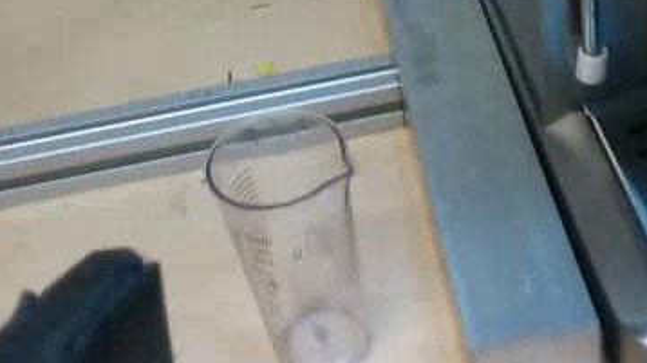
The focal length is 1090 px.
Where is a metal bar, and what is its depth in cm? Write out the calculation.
Pixel: (147, 138)
Opposite edges: (109, 111), (123, 180)
Apparent size = √((123 - 109)² + (180 - 111)²) = 70 px
Real size ≈ 3.6 cm
Distance = focal length · real size / apparent size = 1090 · 3.6 / 70 = 56.1 cm
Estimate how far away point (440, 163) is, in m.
0.483
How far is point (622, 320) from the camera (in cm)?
40.9
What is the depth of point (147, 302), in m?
0.113
